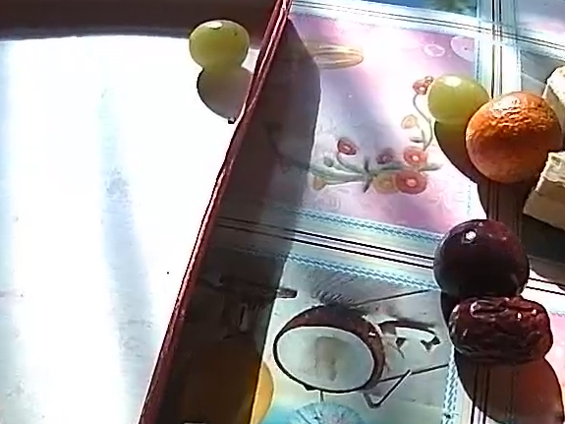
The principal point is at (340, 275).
Query: Report the vector from the camera to the green grape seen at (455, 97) as three numbers in mm, with axes x right, y up, z backward.
Result: (47, 74, -232)
Query: With the camera at the origin and axes x right, y up, z backward, what are the coordinates of the dark plum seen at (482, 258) in mm?
Result: (45, 7, -183)
